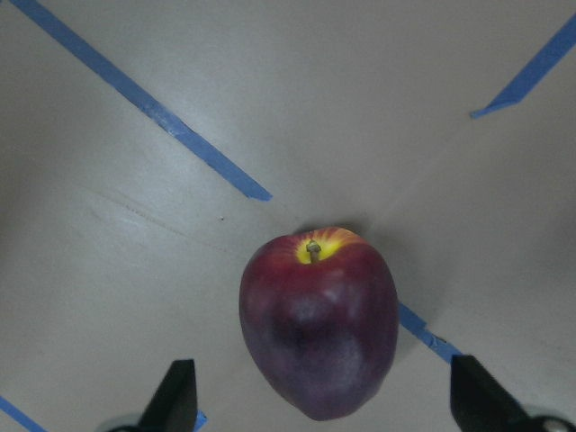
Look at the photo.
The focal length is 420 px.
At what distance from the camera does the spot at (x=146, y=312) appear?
I'd say 25.1 cm.
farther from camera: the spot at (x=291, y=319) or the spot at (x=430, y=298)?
I'd go with the spot at (x=430, y=298).
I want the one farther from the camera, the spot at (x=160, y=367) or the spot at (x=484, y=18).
The spot at (x=160, y=367), it's more distant.
